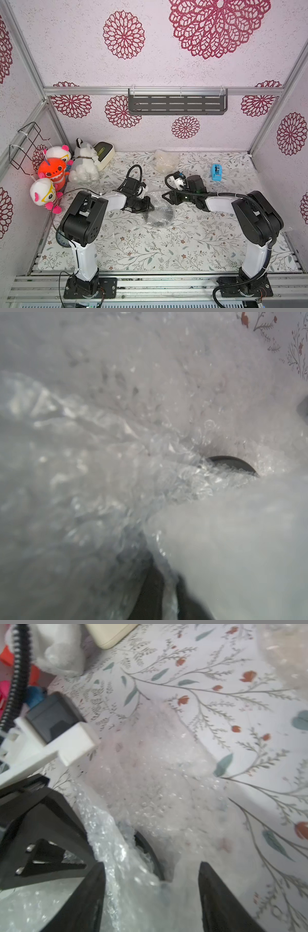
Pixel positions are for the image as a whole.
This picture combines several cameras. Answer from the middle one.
Question: What translation, sideways and vertical only, points the jaws at the bubble wrap at <99, 439>? Answer in a sentence.
Answer: You'd go 29 mm to the left and 67 mm up.

